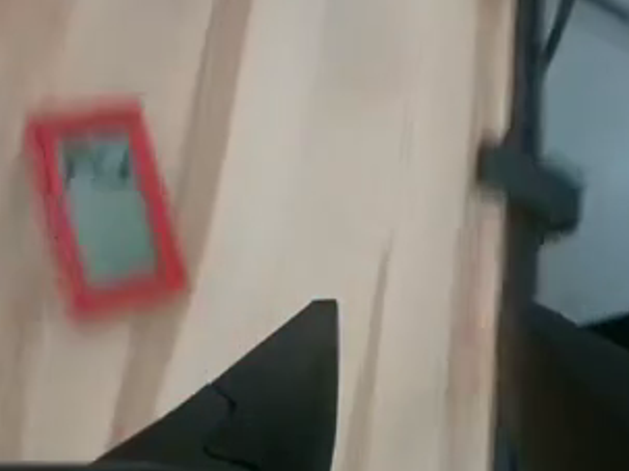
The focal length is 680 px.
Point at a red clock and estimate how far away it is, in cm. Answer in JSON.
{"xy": [86, 142], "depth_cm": 20.6}
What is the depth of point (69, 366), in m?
0.201
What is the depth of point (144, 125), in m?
0.216
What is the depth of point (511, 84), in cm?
32.2
